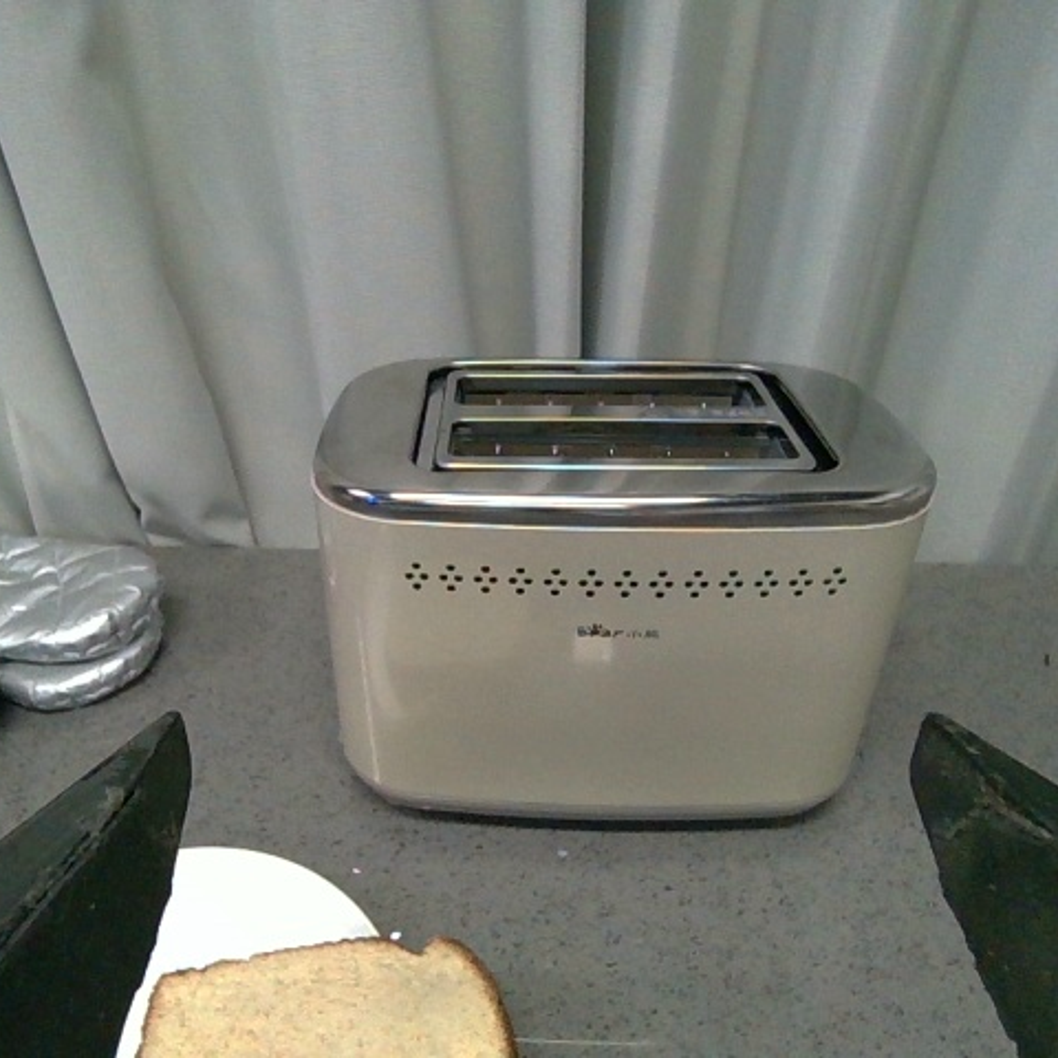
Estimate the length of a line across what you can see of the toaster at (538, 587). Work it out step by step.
Real size ≈ 23.2 cm
Opposite edges: (327, 583), (902, 595)
Size in the image = √((902 - 327)² + (595 - 583)²) = 575 px
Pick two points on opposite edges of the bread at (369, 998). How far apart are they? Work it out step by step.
Real size ≈ 13.1 cm
Opposite edges: (153, 998), (499, 998)
Size in the image = 499 - 153 = 346 px
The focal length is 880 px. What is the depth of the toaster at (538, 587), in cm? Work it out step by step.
Depth = focal length × real size / size in the image = 880 × 23.2 / 575 = 35.5 cm
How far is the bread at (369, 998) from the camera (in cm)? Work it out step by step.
Depth = focal length × real size / size in the image = 880 × 13.1 / 346 = 33.3 cm
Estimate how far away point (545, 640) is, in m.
0.350
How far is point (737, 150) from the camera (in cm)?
53.4
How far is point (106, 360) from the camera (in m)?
0.545
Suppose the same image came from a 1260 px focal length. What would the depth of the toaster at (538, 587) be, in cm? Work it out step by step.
Depth = focal length × real size / size in the image = 1260 × 23.2 / 575 = 50.8 cm
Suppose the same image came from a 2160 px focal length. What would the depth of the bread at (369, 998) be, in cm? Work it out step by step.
Depth = focal length × real size / size in the image = 2160 × 13.1 / 346 = 81.8 cm
